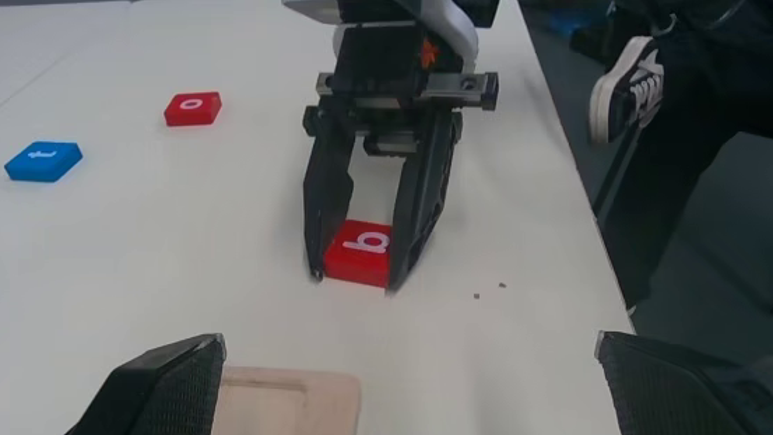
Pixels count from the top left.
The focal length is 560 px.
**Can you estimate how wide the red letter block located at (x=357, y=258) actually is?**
26 mm.

